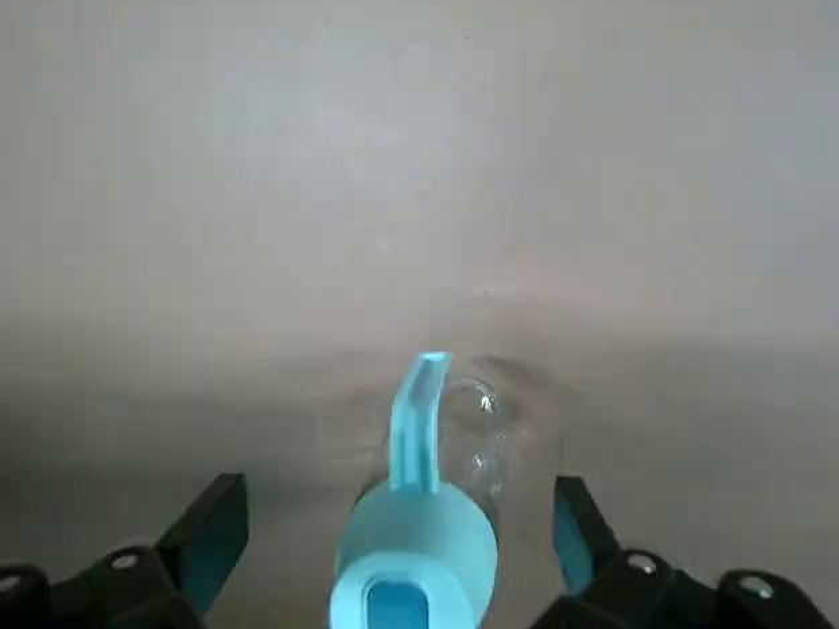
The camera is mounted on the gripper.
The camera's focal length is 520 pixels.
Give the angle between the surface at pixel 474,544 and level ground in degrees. 88
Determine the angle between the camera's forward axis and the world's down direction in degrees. 12
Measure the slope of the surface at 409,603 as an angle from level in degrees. 8
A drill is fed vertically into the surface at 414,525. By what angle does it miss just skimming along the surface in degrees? 8
